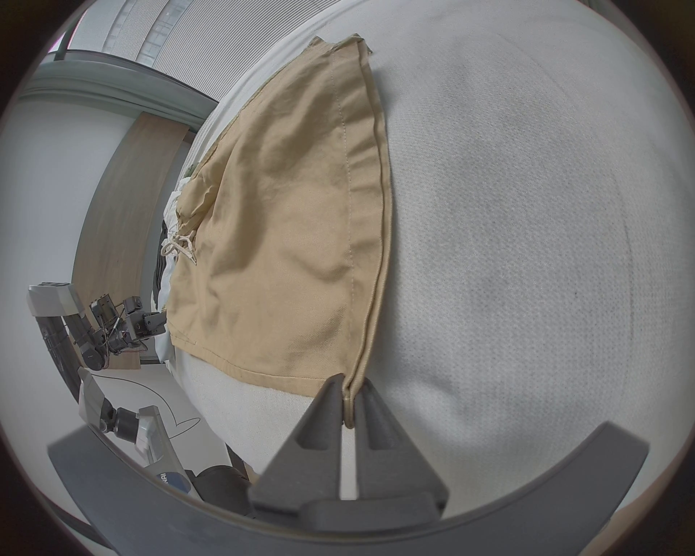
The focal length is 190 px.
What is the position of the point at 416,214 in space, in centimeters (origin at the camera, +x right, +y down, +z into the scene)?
(2.9, -2.7, 7.6)

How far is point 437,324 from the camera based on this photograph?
6.8 centimetres

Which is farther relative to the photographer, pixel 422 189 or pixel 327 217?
pixel 327 217

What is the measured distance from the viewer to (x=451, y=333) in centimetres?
6.4

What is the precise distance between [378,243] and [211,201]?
0.285 metres

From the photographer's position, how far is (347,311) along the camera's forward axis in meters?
0.092

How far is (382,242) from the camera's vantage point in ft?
0.259

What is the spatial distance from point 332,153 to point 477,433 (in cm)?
15.5

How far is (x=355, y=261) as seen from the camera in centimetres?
8.8

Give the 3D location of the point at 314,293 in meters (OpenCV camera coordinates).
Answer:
(-0.019, 0.008, 0.104)

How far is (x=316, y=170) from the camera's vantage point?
106 mm

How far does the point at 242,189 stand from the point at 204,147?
2.060 feet

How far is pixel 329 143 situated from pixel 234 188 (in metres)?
0.088

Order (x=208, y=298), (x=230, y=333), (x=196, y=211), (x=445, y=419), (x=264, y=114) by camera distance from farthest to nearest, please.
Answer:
(x=196, y=211) > (x=208, y=298) > (x=230, y=333) > (x=264, y=114) > (x=445, y=419)

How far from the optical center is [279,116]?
0.330 ft

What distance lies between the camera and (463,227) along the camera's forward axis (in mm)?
65

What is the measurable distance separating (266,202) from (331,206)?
6.5 centimetres

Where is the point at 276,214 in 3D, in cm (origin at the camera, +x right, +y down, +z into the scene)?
(-5.2, -4.7, 12.8)

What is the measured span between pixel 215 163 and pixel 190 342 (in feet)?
0.781

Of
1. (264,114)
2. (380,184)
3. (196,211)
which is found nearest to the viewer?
(380,184)

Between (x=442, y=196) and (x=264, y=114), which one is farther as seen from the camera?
(x=264, y=114)

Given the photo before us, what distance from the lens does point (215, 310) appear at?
6.85 inches

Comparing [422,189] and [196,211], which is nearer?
[422,189]
